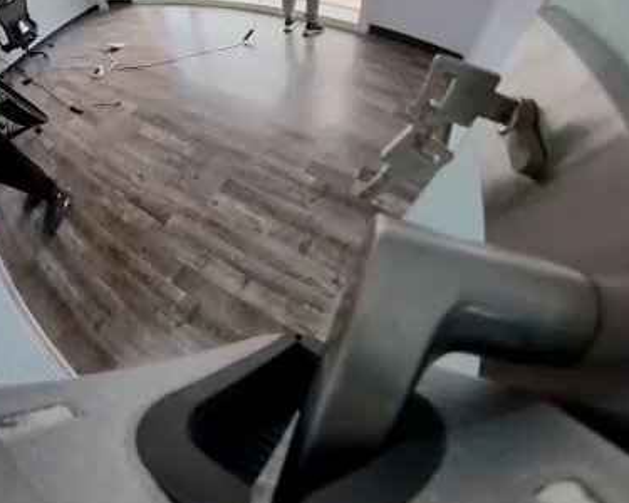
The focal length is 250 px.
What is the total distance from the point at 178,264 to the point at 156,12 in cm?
321.1

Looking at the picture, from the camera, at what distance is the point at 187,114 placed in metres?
1.320

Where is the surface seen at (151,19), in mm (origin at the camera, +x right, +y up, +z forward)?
(-1842, 2532, 1788)

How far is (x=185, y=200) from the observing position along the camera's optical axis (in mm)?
1132

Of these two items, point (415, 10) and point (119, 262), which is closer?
point (119, 262)

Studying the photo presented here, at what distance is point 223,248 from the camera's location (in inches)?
42.31

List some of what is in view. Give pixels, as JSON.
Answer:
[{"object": "metal fitting", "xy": [433, 134]}, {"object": "metal door handle", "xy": [483, 297]}]

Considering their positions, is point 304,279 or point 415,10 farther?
point 415,10

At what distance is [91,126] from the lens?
1.246 m

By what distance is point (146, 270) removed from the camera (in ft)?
3.301

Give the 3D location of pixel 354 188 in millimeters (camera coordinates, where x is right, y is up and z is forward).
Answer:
(202, 307, 1219)

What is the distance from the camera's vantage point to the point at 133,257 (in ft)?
3.335

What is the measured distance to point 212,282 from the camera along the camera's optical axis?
3.357 feet

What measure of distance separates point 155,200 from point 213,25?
1.994 m

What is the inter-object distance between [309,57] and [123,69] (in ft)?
5.282

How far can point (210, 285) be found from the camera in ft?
3.337

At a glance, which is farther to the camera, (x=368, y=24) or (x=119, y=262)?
(x=368, y=24)

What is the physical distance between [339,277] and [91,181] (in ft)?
4.782
